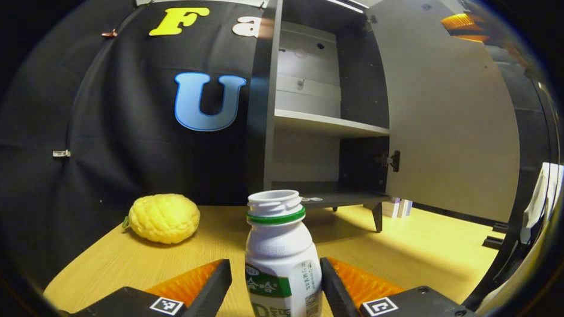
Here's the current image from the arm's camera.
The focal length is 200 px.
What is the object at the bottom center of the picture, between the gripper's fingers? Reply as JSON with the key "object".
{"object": "white bottle"}
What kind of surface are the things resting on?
A light wooden tabletop
Identify whichever of the spot at (133,59) and the spot at (309,253) lies farther from the camera. Reply in plain English.
The spot at (133,59) is further.
Estimate the true distance between the spot at (309,253) and the tabletop @ (421,253). Give it in cm. A rough figure will do. Reply in plain English.
Approximately 46 centimeters.
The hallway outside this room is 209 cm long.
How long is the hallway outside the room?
209 cm
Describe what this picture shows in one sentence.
A gripper with orange and black fingers is at a white bottle with a green band, with a yellow pumpkin-like object and an open cabinet behind it on a wooden surface.
is the spot at (400,120) behind the tabletop @ (421,253) depth-wise
Answer yes or no.
yes
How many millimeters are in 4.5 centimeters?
45 millimeters
